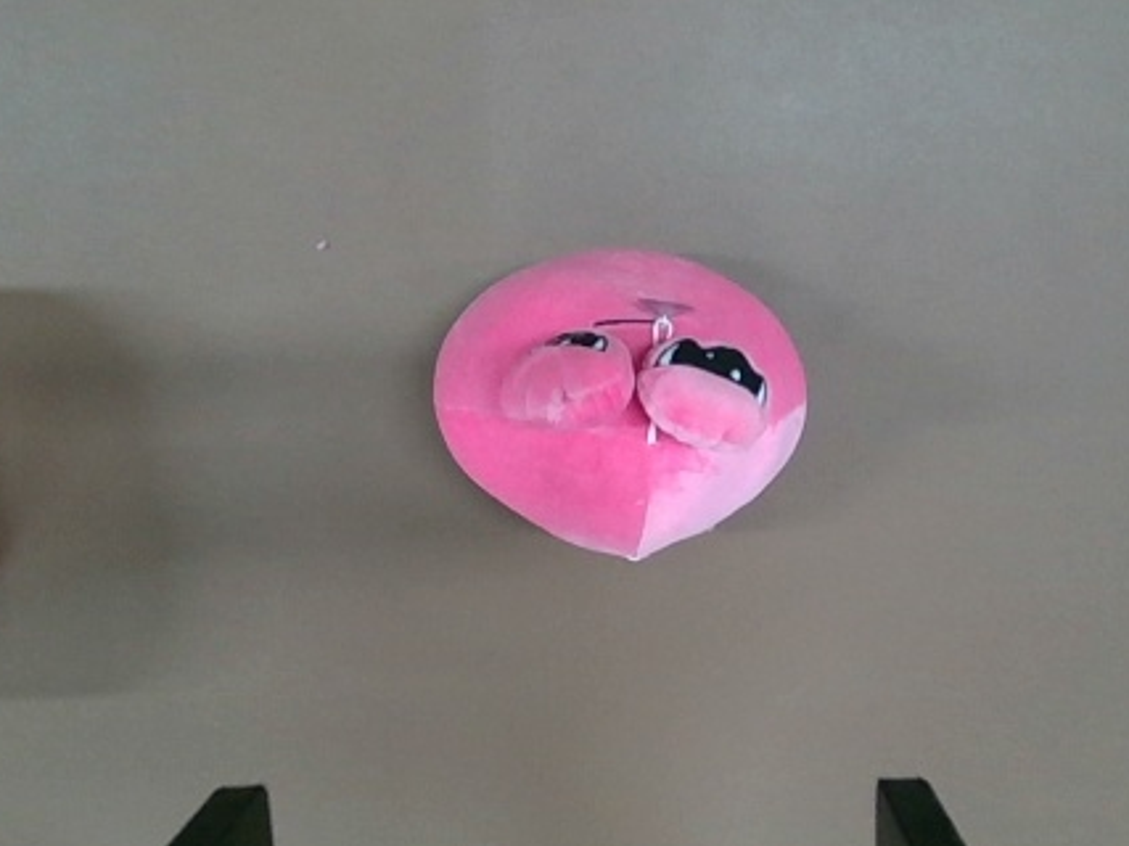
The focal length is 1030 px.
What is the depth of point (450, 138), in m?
0.571
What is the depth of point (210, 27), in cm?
56.0
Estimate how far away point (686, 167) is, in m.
0.572
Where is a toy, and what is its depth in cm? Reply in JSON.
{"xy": [614, 424], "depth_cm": 43.3}
